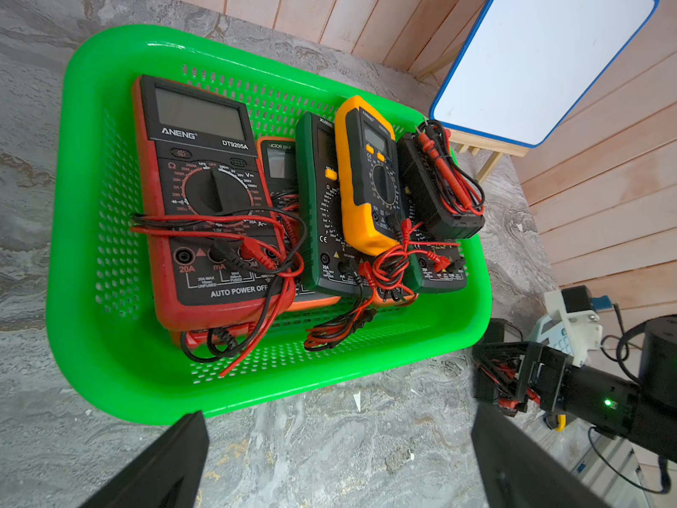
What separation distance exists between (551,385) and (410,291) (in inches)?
8.26

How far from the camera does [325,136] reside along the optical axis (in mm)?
281

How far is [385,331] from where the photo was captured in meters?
0.298

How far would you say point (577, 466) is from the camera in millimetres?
466

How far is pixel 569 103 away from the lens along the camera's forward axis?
470 millimetres

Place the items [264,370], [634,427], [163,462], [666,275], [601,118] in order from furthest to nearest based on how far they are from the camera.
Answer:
[601,118] → [666,275] → [634,427] → [264,370] → [163,462]

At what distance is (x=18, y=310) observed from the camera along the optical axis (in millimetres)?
208

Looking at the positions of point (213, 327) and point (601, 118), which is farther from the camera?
point (601, 118)

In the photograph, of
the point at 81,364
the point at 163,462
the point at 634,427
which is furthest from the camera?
the point at 634,427

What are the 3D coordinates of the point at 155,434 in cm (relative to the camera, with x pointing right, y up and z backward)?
(-14.5, -13.4, -22.3)

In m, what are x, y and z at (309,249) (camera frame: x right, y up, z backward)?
(-0.024, 0.003, -0.241)

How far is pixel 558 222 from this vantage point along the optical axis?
2.072ft

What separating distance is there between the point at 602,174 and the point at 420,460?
2.020 feet

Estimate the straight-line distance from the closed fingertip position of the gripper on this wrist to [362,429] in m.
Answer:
0.246

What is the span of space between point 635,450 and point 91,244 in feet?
2.994

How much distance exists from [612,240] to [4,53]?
89.8cm

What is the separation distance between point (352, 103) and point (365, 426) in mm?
310

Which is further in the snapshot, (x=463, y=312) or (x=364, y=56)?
(x=364, y=56)

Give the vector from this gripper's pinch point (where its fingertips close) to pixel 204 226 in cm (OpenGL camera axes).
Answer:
(-8.7, 6.9, -9.0)

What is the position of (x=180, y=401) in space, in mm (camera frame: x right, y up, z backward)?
(-90, -79, -160)

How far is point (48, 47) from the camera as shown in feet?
0.880

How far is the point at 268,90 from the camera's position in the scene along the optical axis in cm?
26.9

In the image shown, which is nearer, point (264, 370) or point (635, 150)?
point (264, 370)

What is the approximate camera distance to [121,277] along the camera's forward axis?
0.198m

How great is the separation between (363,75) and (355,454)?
19.97 inches

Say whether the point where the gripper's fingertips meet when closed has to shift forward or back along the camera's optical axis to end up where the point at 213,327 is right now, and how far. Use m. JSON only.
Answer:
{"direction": "forward", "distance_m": 0.080}

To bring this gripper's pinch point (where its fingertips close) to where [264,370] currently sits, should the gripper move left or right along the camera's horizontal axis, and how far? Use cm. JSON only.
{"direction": "left", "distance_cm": 5.2}
